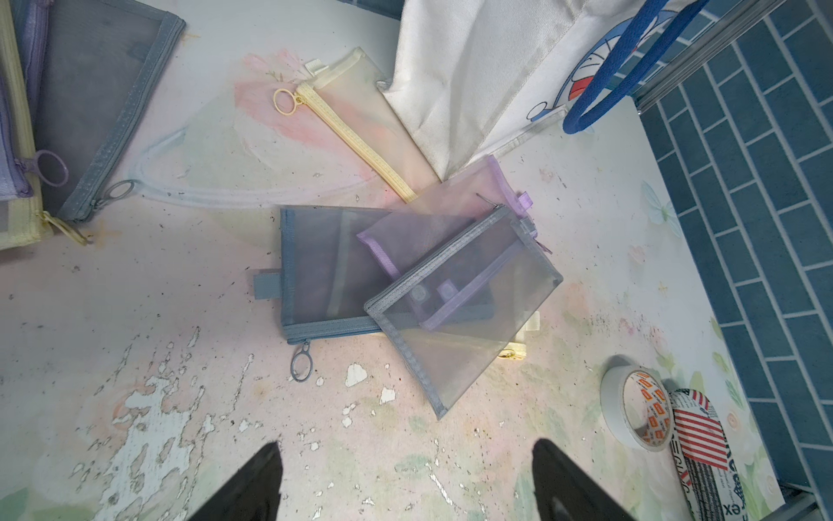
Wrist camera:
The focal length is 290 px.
Input: To point my fingers straight at the pale yellow pouch at (x=361, y=122), up or down in my image?
Output: up
Input: Robot, is the blue-grey pouch at (x=325, y=270) under 40cm from your finger tips? Write 1 for yes and 0 for no.
Output: 1
Input: How far ahead of the fingertips, in the direction they point, is the lilac pouch at (x=428, y=225)? I need it in cm. A rough figure will do.
Output: 26
Input: Hey, is the hand aimed at the lilac pouch at (x=428, y=225) to within about 1.1cm? Write 1 for yes and 0 for no.
Output: 0
Input: I need to center on the pale yellow pouch at (x=361, y=122). Shift left or right?
Output: left
